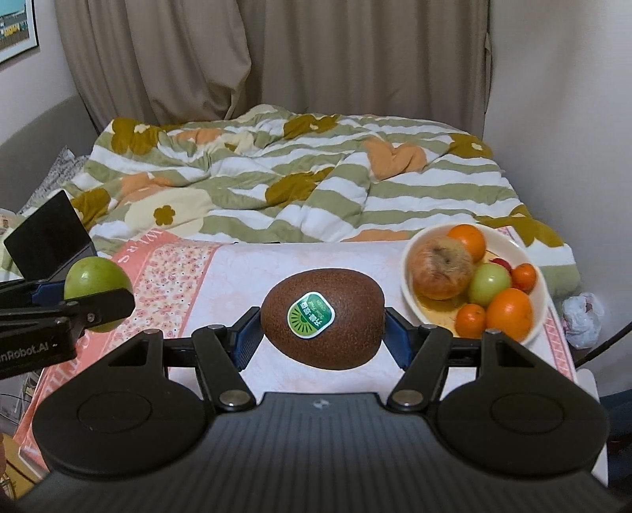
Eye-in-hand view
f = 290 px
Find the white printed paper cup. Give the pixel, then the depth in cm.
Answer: I don't see the white printed paper cup anywhere in the frame.
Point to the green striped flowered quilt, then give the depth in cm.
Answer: (x=300, y=178), 82.7 centimetres
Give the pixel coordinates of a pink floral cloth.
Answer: (x=312, y=261)
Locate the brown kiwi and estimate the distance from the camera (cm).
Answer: (x=322, y=320), 11.2 centimetres
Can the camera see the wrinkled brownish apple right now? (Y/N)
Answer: Y
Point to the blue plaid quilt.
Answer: I don't see any blue plaid quilt in this image.
